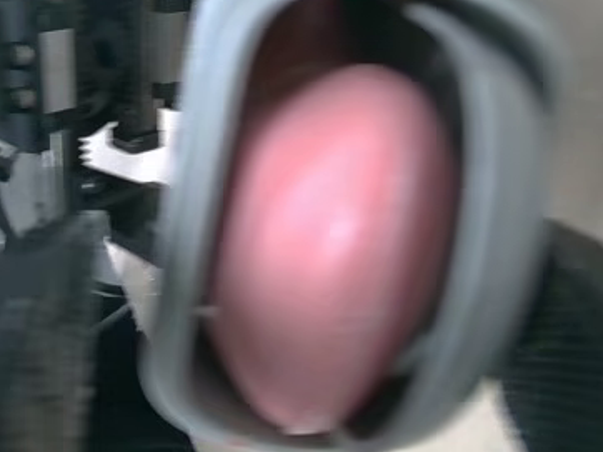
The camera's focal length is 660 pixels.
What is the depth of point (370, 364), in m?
0.068
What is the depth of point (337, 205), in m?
0.064
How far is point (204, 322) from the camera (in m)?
0.078
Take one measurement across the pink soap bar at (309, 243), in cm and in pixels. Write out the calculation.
True size ≈ 2.4 cm
Opposite edges: (223, 221), (440, 277)
Size in the image = √((440 − 223)² + (277 − 221)²) = 224 px
